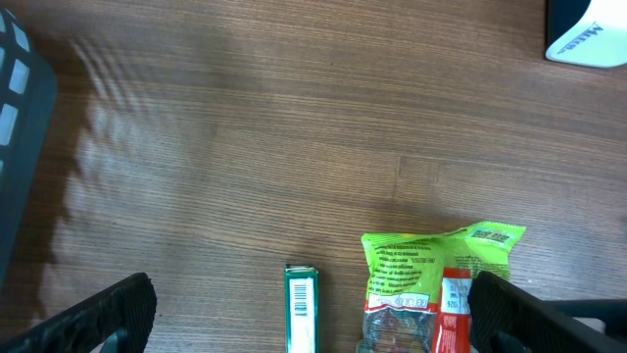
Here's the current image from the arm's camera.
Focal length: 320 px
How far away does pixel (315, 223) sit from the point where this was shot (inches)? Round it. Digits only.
11
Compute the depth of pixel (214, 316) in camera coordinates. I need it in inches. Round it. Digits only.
10
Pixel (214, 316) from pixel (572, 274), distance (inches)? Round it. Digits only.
13
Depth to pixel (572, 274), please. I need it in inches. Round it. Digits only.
11
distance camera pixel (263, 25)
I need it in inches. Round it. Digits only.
11
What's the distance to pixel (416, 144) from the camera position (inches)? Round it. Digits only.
11
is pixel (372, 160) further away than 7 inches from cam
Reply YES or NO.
YES
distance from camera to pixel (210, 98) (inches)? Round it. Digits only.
11
